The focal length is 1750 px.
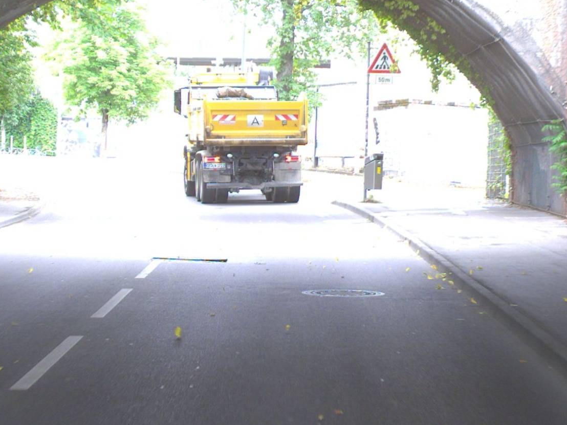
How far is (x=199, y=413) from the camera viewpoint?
10128 mm

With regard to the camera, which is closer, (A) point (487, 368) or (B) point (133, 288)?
(A) point (487, 368)

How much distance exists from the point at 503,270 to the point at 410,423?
10.5 metres

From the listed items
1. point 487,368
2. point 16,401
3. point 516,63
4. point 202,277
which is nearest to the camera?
point 16,401

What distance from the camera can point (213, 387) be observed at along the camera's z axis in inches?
438

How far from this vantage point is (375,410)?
10303 mm

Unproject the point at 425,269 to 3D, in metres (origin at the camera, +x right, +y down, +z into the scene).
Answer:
(1.79, 0.71, 22.14)

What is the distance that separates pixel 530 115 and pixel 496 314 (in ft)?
72.1

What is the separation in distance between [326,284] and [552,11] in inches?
547

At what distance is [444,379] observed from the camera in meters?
11.8

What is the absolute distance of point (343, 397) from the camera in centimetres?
1090

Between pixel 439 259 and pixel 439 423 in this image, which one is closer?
pixel 439 423

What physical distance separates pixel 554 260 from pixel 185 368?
1092 centimetres

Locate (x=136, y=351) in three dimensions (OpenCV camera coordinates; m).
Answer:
(-1.08, 1.02, 12.95)

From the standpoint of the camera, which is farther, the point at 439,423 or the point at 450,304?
the point at 450,304

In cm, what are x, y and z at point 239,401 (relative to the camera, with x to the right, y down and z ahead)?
(-26, 113, 1063)

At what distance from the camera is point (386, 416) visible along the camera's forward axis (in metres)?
10.1

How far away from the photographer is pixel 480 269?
802 inches

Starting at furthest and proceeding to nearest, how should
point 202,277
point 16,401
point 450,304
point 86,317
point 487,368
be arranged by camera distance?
point 202,277 → point 450,304 → point 86,317 → point 487,368 → point 16,401

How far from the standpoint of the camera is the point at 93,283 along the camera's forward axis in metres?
19.3

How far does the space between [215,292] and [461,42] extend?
810 inches

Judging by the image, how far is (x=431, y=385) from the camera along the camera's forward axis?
37.8 feet

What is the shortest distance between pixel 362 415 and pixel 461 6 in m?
24.1
